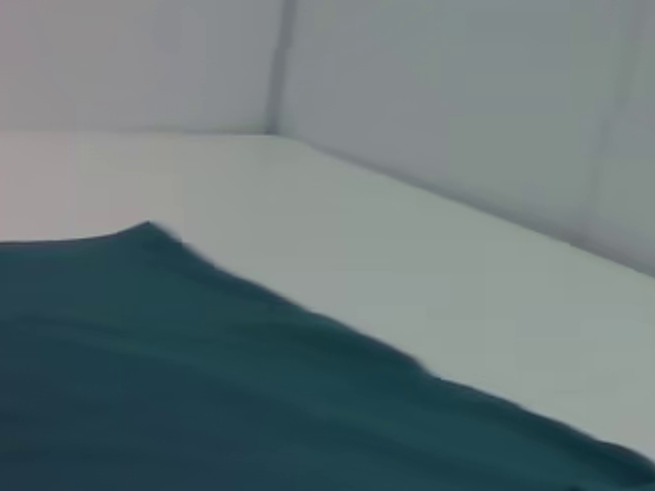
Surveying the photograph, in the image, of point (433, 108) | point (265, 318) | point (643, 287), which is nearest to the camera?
point (265, 318)

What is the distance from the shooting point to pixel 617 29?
39.10 inches

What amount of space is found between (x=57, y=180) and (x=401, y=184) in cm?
33.8

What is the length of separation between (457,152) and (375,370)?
509 millimetres

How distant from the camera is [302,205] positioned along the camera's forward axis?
3.263 feet

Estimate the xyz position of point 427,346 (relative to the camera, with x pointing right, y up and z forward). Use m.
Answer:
(0.058, -0.059, 0.709)

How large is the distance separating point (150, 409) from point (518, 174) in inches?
23.04

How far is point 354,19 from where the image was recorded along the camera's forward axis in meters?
1.193

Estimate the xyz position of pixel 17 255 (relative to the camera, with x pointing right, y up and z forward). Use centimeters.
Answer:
(-17.8, -0.6, 73.3)

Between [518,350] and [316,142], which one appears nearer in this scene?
[518,350]

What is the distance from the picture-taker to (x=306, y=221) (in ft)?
3.104

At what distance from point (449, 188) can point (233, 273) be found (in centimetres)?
38.7

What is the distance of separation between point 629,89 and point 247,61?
1.343 ft

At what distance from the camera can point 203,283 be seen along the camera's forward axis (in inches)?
29.07

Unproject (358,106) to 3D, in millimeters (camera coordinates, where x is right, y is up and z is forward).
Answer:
(30, 136, 1198)

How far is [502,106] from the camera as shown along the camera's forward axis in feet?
3.548

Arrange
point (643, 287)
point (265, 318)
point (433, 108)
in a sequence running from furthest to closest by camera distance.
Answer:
point (433, 108) → point (643, 287) → point (265, 318)

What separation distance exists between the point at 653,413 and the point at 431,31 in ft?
1.813

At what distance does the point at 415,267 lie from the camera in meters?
0.872

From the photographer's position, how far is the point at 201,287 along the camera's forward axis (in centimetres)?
73.4

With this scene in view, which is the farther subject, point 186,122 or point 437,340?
point 186,122

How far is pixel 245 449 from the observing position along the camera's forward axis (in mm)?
534
